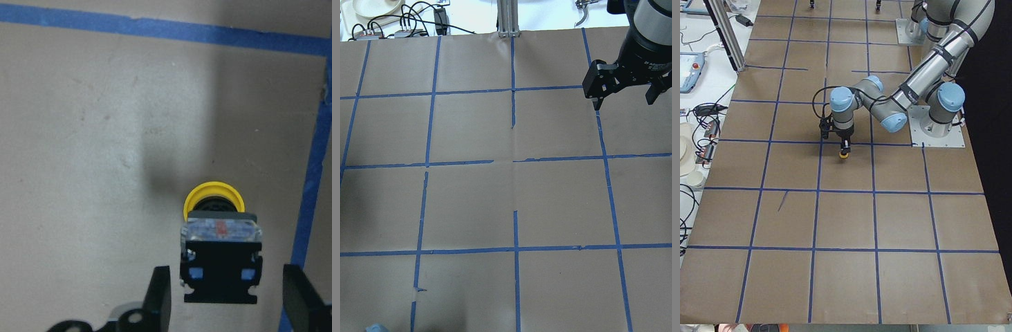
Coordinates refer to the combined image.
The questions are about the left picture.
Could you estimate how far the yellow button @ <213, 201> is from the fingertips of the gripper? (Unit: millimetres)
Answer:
about 46 mm
